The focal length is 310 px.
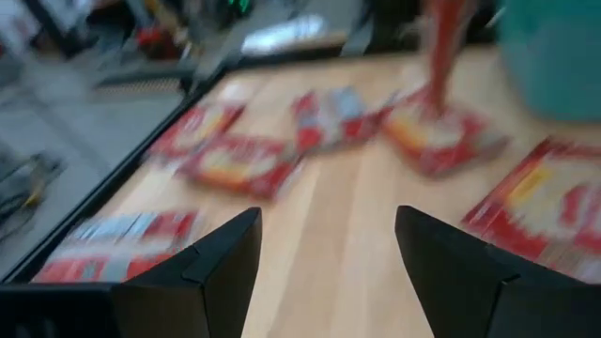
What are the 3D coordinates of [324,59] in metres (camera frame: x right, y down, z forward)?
(0.045, -0.233, 0.630)

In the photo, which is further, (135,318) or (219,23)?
(219,23)

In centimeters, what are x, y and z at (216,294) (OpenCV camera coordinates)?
(-1.9, 2.7, 6.7)

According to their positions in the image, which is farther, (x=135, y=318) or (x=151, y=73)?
(x=151, y=73)

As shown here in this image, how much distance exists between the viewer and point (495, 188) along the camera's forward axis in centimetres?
28.9

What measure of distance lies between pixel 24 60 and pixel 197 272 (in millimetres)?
6051

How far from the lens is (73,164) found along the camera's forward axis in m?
2.344

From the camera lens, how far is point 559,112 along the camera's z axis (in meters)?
0.342

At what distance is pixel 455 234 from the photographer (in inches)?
3.21

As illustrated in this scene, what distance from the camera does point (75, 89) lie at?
3.711m

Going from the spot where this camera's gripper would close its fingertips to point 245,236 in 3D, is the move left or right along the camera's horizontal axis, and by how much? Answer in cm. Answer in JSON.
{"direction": "left", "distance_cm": 2.6}

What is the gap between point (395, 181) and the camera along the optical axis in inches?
13.34

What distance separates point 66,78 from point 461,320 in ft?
17.496

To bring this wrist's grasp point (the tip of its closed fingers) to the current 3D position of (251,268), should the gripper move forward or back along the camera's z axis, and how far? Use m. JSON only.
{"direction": "back", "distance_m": 0.018}

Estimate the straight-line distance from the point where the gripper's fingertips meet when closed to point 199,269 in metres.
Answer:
0.056

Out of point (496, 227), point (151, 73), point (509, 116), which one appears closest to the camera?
point (496, 227)

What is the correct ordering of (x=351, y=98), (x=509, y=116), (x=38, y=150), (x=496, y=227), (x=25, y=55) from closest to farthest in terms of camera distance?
(x=496, y=227) → (x=509, y=116) → (x=351, y=98) → (x=38, y=150) → (x=25, y=55)

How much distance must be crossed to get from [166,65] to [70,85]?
1.325m

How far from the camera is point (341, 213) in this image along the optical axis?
0.322 meters

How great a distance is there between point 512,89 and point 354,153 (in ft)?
0.807

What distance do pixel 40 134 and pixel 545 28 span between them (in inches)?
148.99

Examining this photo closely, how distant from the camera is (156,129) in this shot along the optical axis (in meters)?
0.532

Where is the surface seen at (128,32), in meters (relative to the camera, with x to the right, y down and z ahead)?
(-2.258, -1.806, 3.896)

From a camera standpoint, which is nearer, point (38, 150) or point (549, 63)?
point (549, 63)

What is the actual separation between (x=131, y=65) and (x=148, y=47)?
45.3cm

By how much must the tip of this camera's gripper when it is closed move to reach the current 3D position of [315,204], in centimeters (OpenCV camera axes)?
(0.3, 1.7, 23.0)

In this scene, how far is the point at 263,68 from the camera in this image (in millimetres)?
677
